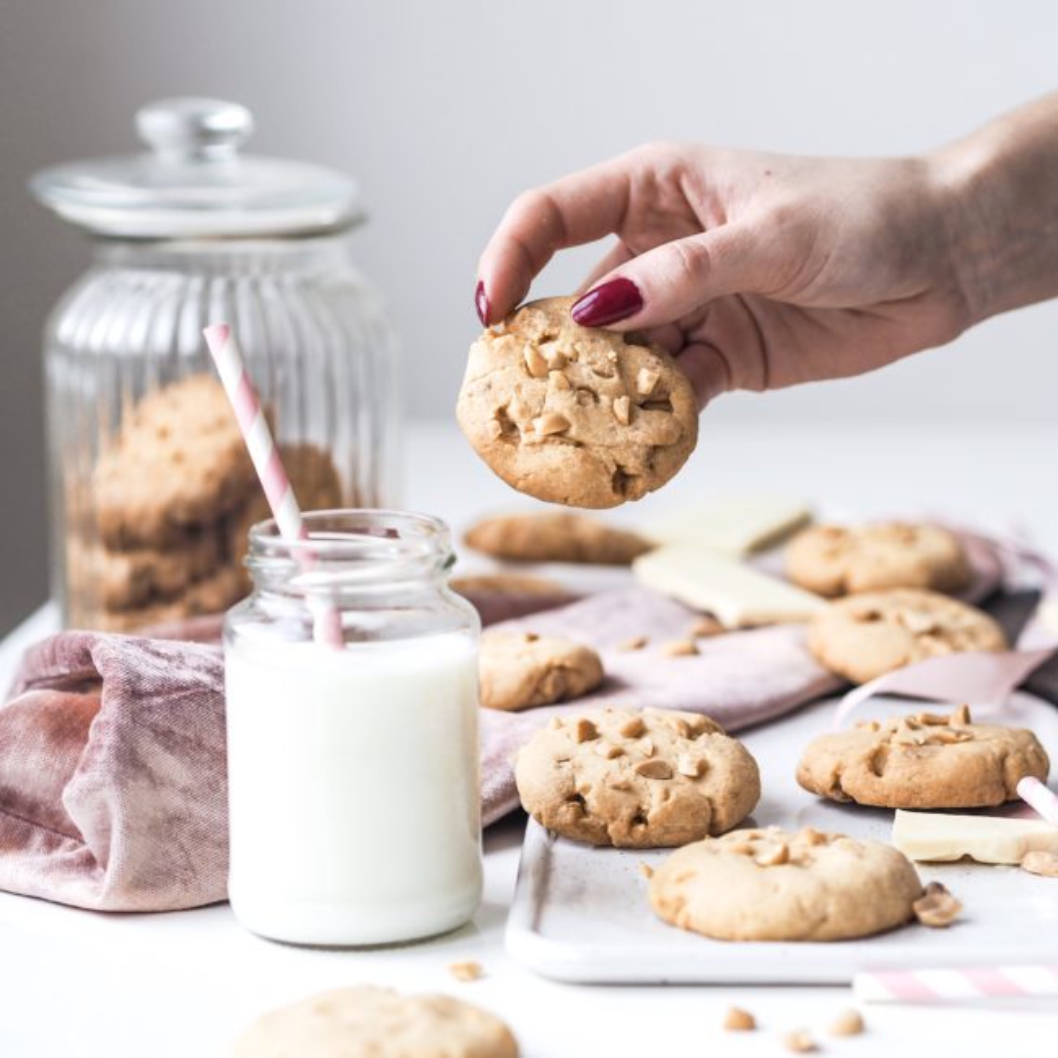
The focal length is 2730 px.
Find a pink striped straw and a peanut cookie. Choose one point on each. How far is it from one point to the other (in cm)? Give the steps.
Pink striped straw: at (267, 464), depth ≈ 66.7 cm
Peanut cookie: at (786, 886), depth ≈ 64.3 cm
Difference across the image ≈ 16.0 cm
Depth difference = 66.7 − 64.3 = 2.4 cm
Straight-line distance = √(difference across the image² + depth difference²) = √(16.0² + 2.4²) = 16.2 cm
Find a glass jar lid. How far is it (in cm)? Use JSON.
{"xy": [196, 183], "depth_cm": 90.4}
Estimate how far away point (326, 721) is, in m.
0.65
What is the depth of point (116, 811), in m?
0.68
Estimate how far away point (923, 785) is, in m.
0.71
